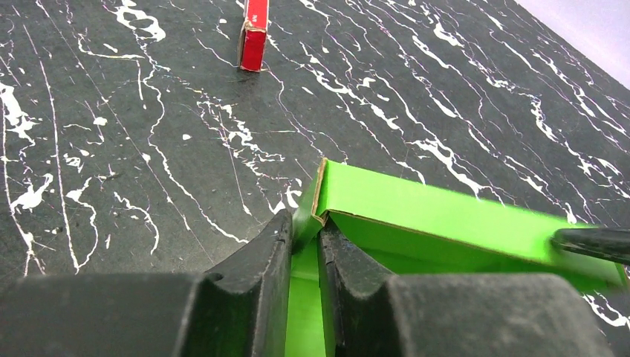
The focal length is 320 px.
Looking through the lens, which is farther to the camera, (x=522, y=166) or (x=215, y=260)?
(x=522, y=166)

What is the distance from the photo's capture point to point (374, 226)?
0.11 m

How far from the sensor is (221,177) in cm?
19.2

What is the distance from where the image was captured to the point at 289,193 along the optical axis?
200 millimetres

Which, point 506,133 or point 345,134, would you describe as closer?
point 345,134

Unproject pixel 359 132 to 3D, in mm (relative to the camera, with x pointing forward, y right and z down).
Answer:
(246, 39, -38)

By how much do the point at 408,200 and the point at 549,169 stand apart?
10.25 inches

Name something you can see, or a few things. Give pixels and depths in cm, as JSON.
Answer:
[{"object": "red block", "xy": [253, 37], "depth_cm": 22.0}, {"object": "paper box", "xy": [446, 216], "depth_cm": 11.7}]

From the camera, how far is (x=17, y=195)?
6.08 inches

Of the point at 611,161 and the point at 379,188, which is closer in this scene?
the point at 379,188

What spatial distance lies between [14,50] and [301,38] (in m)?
0.20

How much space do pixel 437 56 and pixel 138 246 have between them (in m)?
0.33

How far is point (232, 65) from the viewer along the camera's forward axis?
243 millimetres

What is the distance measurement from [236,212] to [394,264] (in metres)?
0.09

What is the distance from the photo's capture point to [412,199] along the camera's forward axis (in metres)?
0.12

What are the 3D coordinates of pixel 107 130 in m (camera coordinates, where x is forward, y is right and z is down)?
(0.186, -0.118, -0.030)

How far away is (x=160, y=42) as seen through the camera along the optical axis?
23.4 cm

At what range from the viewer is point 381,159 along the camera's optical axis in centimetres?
23.8
